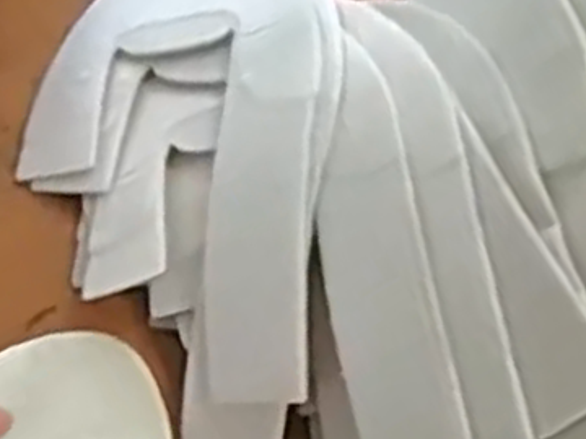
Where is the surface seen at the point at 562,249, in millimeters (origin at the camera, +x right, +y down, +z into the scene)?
(123, 15, 538)

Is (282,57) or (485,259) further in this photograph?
(282,57)

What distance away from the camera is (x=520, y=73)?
23.09 inches

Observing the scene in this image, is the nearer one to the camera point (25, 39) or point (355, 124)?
point (355, 124)

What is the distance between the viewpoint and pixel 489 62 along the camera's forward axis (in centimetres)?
60.6

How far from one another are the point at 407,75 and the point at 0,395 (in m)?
0.279

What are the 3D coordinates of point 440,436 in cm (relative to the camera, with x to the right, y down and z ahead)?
(6.9, 10.3, 53.9)

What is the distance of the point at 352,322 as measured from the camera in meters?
0.574

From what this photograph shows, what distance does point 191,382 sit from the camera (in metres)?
0.608

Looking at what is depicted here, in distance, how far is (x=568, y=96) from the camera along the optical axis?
1.831ft

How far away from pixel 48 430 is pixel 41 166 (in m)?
0.164

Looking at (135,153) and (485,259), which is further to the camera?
(135,153)

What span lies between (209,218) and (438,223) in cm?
13.3

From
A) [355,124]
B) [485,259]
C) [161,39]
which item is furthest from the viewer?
[161,39]

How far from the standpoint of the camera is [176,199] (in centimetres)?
64.6

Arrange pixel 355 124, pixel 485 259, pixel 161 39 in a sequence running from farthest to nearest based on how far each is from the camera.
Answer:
pixel 161 39 > pixel 355 124 > pixel 485 259

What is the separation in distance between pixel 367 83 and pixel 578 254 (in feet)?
0.511

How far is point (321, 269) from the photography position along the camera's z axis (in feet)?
1.932

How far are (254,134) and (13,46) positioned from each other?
0.193 metres

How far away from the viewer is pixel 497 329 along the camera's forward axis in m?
0.539

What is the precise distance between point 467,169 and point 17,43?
1.034 feet

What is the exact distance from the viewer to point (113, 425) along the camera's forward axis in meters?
0.609

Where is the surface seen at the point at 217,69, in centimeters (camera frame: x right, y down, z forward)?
(-4.5, -8.8, 67.4)
